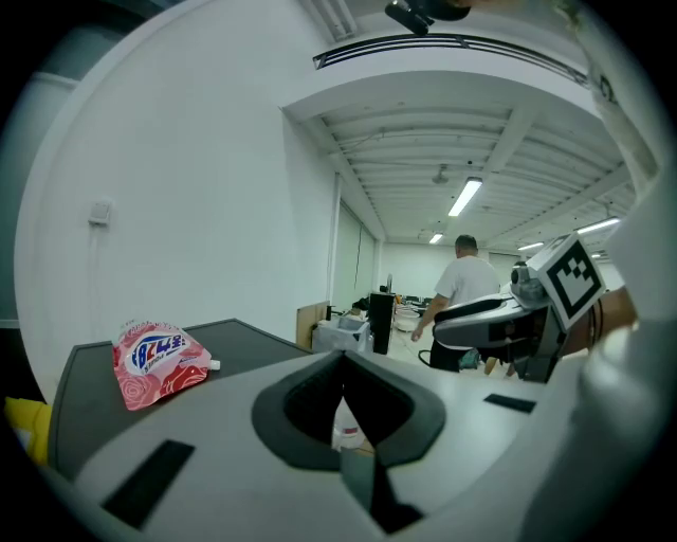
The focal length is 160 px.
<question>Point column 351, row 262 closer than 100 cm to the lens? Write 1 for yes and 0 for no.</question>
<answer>0</answer>
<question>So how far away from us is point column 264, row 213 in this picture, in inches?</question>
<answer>About 39.5 in</answer>
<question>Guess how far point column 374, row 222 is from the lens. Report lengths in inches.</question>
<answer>About 151.2 in</answer>
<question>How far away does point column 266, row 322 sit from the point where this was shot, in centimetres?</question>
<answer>About 107.8 cm</answer>
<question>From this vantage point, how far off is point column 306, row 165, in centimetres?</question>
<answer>About 135.1 cm</answer>
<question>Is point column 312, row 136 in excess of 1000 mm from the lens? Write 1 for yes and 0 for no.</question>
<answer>1</answer>
